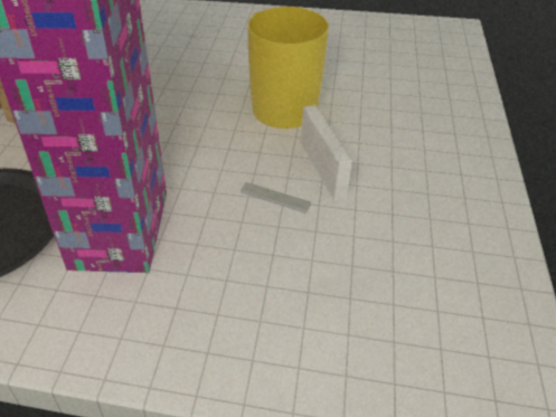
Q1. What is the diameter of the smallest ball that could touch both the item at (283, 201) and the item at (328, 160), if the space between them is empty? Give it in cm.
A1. Approximately 2.0 cm.

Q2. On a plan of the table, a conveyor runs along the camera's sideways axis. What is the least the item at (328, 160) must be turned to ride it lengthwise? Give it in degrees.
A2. Approximately 72 deg.

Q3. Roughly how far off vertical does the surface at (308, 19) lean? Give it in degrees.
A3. Approximately 0 deg.

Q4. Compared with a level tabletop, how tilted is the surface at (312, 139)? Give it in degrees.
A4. Approximately 90 deg.

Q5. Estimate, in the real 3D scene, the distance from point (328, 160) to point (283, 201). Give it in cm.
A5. Approximately 5.1 cm.

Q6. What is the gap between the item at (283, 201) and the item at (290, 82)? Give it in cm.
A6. Approximately 8.8 cm.

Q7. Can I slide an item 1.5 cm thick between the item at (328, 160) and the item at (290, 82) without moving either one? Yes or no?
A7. Yes.

